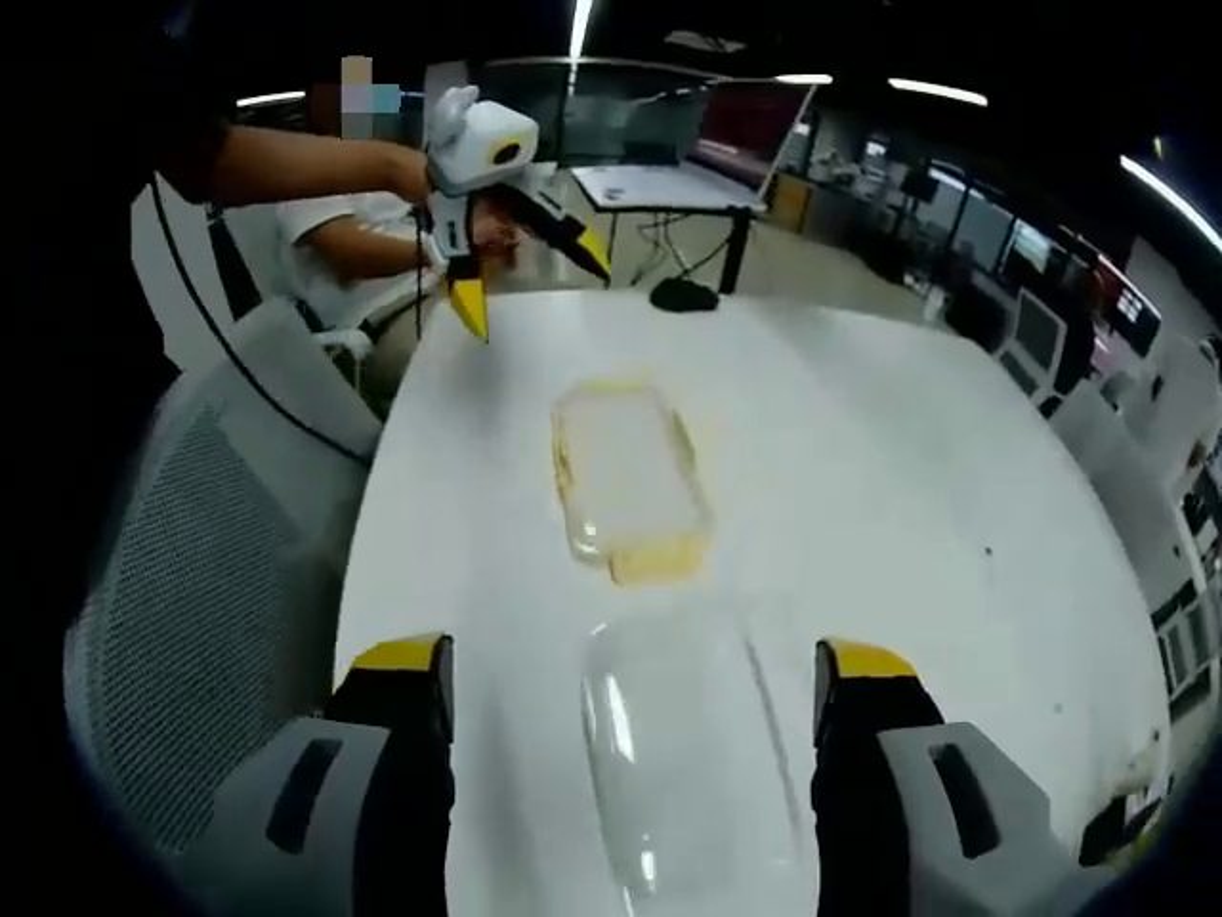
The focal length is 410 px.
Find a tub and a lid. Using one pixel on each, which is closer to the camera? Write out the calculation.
Tub: at (690, 772), depth: about 17.9 cm
Lid: at (627, 476), depth: about 31.9 cm
Compare the depths: 17.9 < 31.9
Answer: tub
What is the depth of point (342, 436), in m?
0.290
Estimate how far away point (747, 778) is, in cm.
17.5
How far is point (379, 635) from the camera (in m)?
0.212
